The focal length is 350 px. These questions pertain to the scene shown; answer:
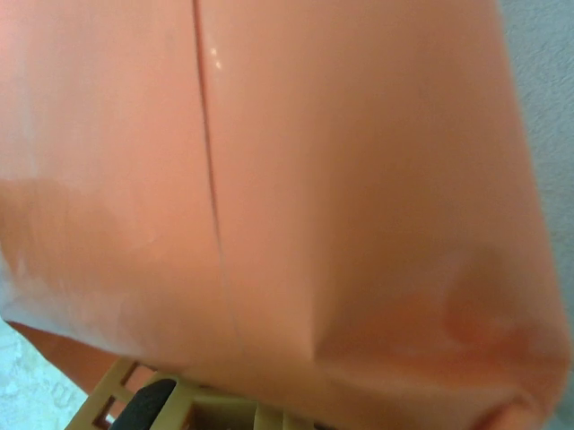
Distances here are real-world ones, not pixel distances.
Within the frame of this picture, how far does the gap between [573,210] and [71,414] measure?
33.5 cm

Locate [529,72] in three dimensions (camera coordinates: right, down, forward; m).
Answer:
(0.058, -0.033, 0.083)

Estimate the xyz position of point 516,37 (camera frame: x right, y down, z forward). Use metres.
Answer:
(0.056, -0.042, 0.084)

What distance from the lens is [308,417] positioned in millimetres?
54

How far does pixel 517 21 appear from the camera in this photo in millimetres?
84

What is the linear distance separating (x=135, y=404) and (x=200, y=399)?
0.034 ft

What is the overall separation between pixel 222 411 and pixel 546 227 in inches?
3.18

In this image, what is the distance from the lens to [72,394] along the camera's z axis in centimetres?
26.6

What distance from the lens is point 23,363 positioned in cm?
34.7

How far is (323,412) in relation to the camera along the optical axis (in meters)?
0.058

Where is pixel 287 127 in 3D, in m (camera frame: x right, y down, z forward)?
(0.000, -0.015, 0.062)

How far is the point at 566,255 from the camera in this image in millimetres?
79

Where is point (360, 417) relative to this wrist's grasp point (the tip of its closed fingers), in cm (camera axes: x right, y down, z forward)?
(1.1, -0.1, -3.8)

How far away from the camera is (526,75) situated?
0.083m

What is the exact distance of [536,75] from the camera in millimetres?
82

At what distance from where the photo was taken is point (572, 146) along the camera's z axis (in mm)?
78

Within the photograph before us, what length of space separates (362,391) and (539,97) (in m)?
0.077
